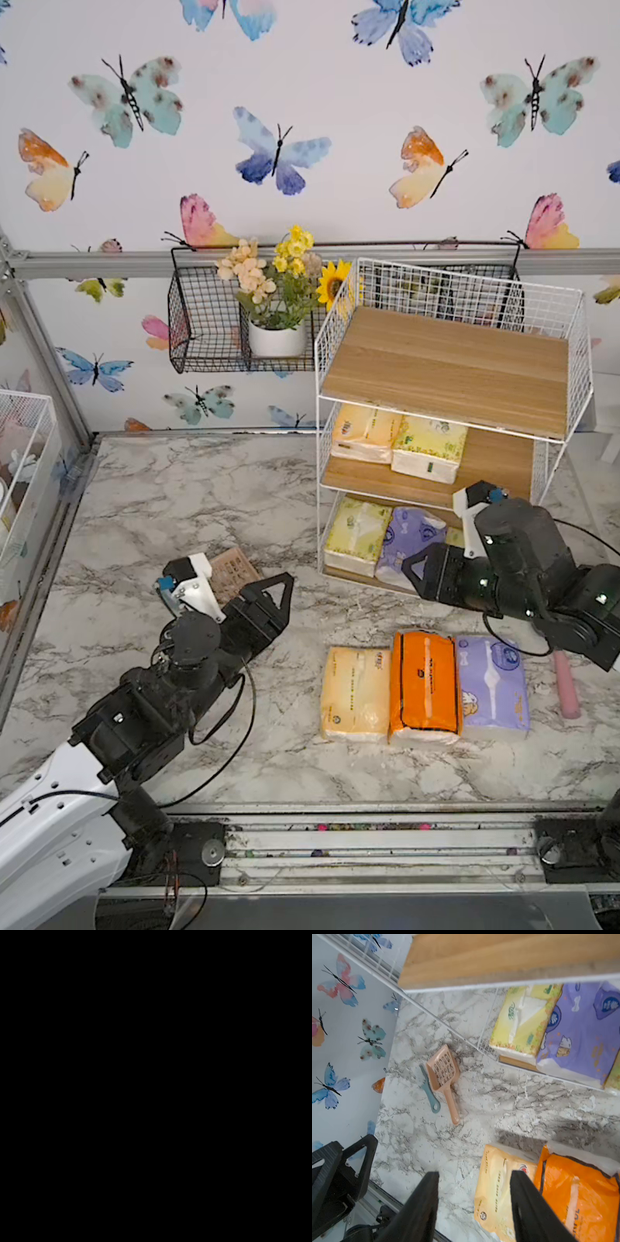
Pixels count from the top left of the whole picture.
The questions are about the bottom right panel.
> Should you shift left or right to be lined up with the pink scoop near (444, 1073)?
left
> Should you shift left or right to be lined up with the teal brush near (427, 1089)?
left
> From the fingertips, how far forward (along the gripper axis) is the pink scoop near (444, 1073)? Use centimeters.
Estimated 36.5 cm.
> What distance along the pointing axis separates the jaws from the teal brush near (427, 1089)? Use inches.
14.6 in more.
